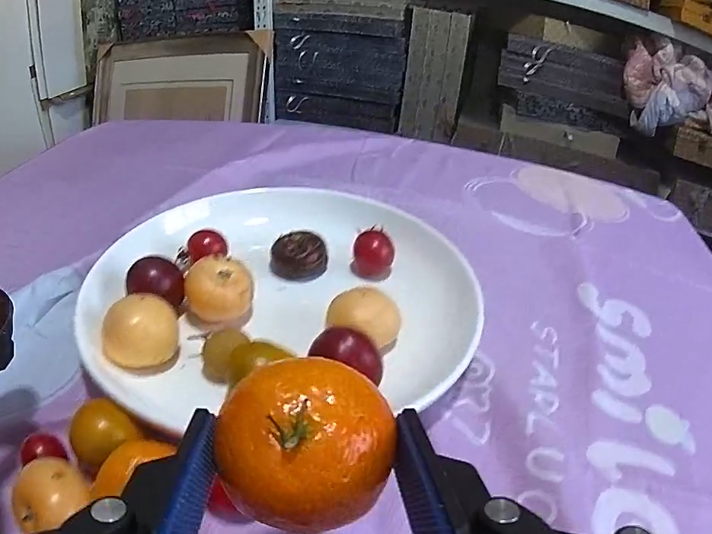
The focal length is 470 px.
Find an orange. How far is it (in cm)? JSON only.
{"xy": [304, 438], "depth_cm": 9.8}
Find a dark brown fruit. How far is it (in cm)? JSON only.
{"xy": [300, 253], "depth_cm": 32.9}
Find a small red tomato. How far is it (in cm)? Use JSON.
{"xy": [42, 445], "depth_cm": 20.3}
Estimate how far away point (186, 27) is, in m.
1.353
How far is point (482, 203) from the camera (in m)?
0.463
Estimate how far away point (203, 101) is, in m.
1.313
